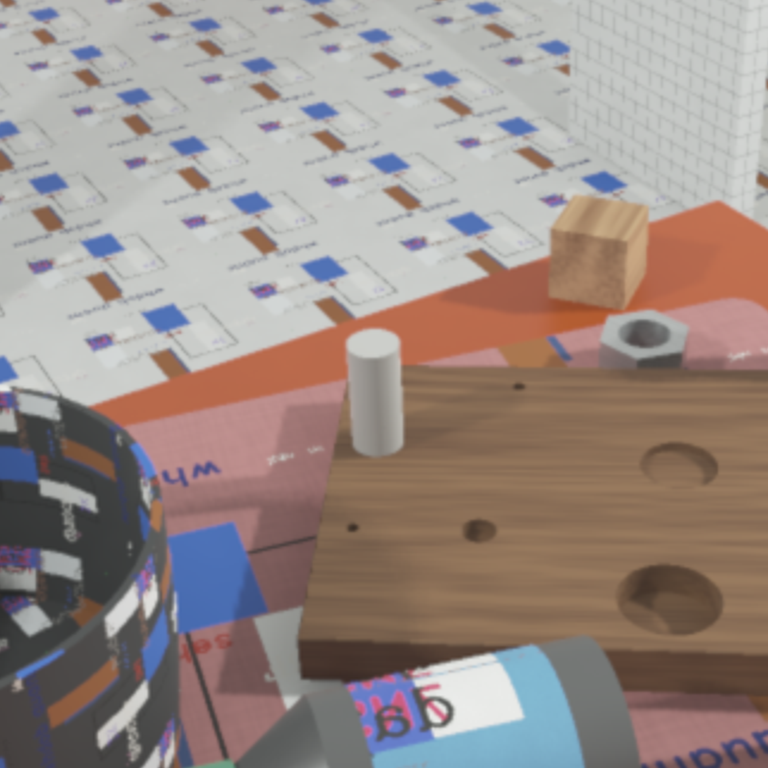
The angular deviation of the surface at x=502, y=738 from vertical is 59°.
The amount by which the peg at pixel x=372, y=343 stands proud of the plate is 42 mm.
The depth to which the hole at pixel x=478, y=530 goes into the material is 6 mm.
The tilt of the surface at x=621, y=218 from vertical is 89°.
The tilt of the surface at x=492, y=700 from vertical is 82°.
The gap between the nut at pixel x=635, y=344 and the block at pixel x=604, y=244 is 29 mm.
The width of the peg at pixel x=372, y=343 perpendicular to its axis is 18 mm.
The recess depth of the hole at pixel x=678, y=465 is 4 mm.
